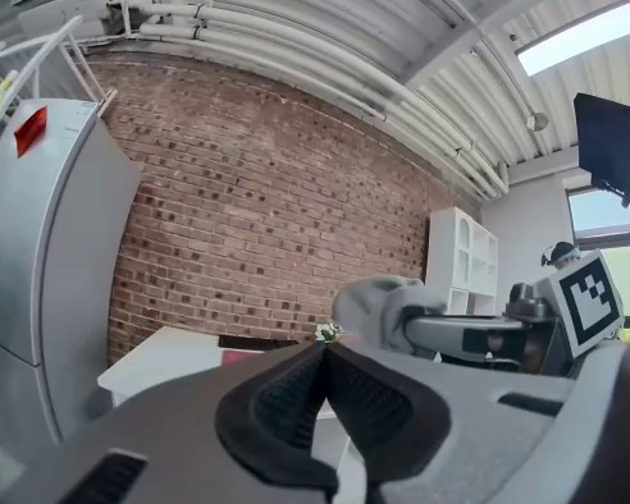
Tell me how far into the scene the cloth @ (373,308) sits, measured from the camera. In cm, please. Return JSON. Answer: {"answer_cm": 20.3}
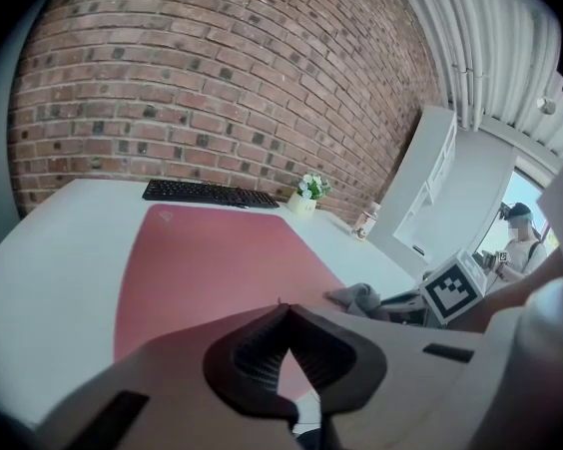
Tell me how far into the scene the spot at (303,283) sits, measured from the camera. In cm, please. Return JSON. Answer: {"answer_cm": 27.7}
